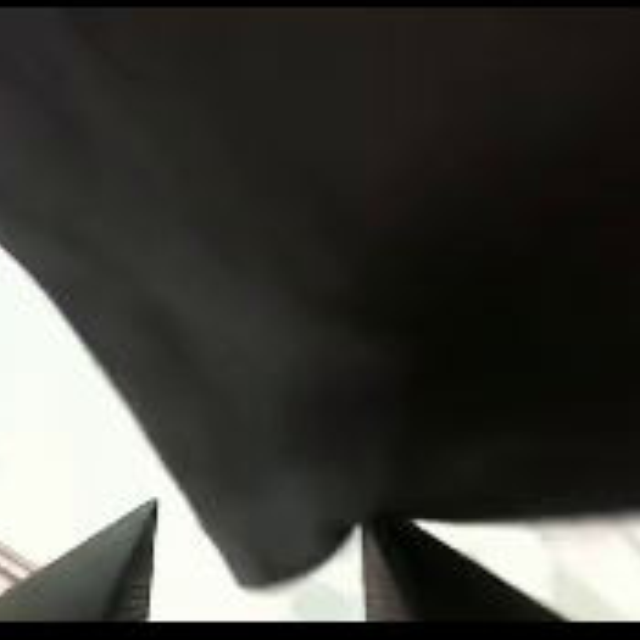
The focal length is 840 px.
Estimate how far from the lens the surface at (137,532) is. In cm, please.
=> 16.7 centimeters.
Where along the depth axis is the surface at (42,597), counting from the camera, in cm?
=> 13.2 centimeters.
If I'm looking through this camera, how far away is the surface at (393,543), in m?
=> 0.164 meters.
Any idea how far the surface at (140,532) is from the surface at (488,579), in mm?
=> 69 millimeters.
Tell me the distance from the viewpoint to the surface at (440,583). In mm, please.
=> 146 millimeters.
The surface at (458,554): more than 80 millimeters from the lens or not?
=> Yes.
